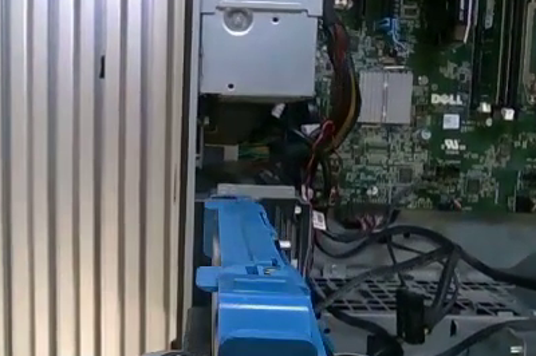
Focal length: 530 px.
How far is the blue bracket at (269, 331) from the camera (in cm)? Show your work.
True size ≈ 2.1 cm
Edge pixels: (215, 341), (317, 324)
Size in the image = √((317 - 215)² + (341 - 324)²) = 103 px
Depth = focal length · true size / size in the image = 530 · 2.1 / 103 = 10.8 cm
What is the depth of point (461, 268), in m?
0.462
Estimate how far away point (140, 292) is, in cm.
48.8
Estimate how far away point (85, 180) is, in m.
0.479
